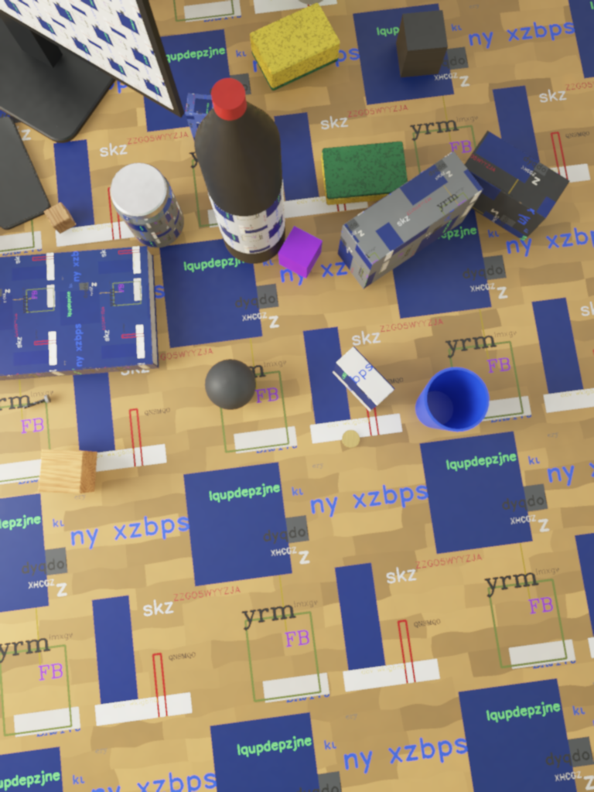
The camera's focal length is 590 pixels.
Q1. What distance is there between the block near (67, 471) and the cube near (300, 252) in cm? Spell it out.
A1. forty-one centimetres

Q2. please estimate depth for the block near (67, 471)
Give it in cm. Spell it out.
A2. seventy-three centimetres

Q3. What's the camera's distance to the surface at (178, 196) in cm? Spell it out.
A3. eighty-three centimetres

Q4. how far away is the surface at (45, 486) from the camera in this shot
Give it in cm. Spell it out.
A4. seventy-three centimetres

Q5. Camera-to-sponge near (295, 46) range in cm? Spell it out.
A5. eighty-two centimetres

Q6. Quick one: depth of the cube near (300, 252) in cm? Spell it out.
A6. seventy-eight centimetres

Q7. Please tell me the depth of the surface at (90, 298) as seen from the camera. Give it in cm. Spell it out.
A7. seventy-eight centimetres

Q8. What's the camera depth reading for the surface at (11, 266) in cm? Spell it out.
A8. seventy-eight centimetres

